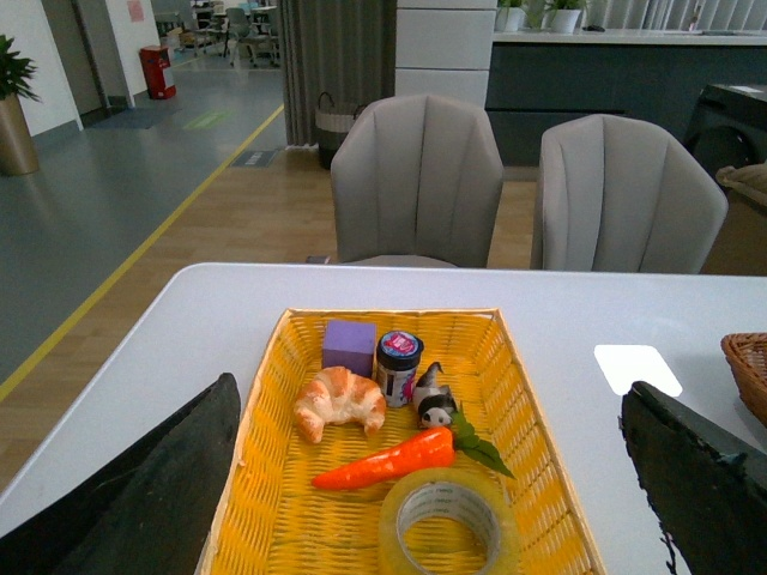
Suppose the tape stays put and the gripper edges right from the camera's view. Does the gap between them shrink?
yes
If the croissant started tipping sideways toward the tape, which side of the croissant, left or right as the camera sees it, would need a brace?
right
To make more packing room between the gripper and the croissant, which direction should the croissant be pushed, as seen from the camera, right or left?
left
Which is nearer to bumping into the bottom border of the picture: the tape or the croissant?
the tape
